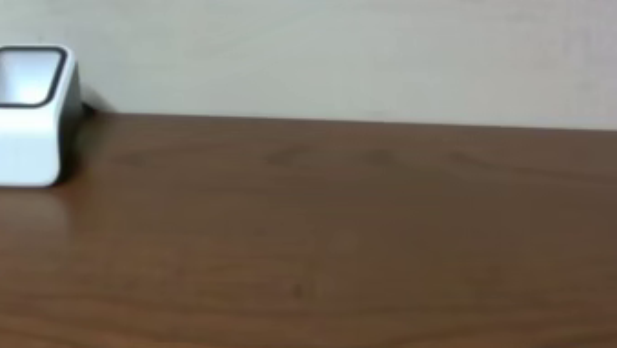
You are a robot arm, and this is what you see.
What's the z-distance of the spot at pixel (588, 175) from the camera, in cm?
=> 53.6 centimetres
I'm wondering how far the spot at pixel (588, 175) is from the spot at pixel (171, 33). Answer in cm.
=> 38.3 centimetres
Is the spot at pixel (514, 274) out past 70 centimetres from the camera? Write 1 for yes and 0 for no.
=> 0
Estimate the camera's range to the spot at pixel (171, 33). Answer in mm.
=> 554 millimetres
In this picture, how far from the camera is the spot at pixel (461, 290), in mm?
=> 385 millimetres
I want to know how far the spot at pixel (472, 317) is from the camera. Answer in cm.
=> 36.3 centimetres
